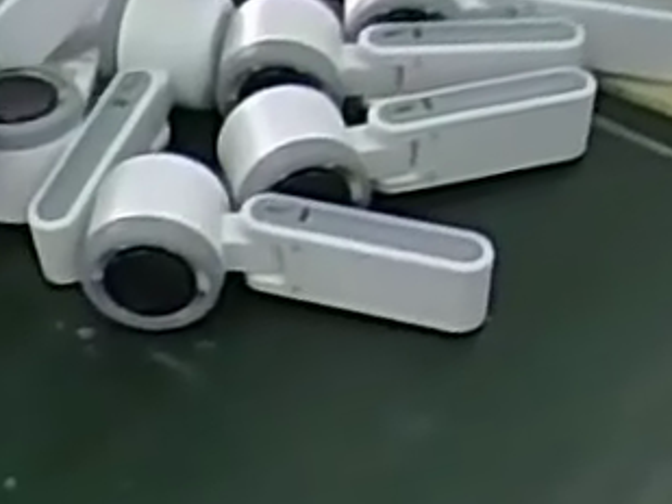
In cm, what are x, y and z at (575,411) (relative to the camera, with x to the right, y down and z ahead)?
(9.3, 6.2, 58.9)

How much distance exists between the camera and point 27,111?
0.656 m

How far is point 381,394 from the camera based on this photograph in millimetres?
601

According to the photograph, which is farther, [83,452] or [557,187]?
[557,187]

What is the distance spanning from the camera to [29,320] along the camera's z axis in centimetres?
64.5

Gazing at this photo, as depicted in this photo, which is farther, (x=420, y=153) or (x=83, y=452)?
(x=420, y=153)

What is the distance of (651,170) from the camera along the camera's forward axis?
0.660 meters

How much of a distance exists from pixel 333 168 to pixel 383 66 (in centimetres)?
7.8

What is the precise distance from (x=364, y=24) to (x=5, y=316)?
215 mm

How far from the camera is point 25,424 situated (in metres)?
0.594

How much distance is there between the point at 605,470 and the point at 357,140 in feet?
0.599

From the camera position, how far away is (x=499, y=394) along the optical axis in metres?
0.597

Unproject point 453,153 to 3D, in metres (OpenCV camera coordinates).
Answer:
(0.052, -0.044, 0.667)

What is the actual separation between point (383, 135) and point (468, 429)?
0.142m

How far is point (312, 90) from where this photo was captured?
0.668 m

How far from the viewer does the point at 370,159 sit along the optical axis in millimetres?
655

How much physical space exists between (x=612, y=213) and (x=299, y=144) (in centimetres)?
13.9

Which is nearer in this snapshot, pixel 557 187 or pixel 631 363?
pixel 631 363

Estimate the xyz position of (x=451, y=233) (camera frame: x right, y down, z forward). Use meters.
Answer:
(0.046, -0.007, 0.607)

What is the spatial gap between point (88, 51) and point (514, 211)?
0.695 feet

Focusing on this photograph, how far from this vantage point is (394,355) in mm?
620
